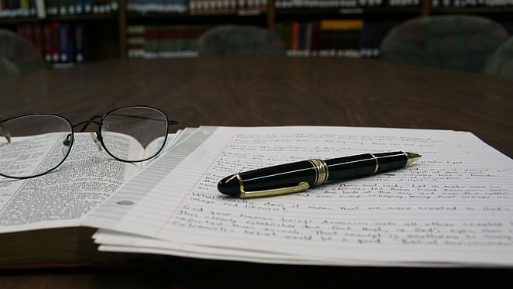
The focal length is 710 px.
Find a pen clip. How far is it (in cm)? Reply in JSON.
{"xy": [275, 191], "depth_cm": 35.5}
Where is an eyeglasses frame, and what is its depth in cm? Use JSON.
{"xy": [71, 134], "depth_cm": 45.0}
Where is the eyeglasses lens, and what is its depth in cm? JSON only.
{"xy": [28, 145], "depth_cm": 47.0}
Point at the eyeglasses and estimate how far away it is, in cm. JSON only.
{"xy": [57, 139], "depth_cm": 46.5}
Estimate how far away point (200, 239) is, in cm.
31.3
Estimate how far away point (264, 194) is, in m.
0.353
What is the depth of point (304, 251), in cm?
30.5
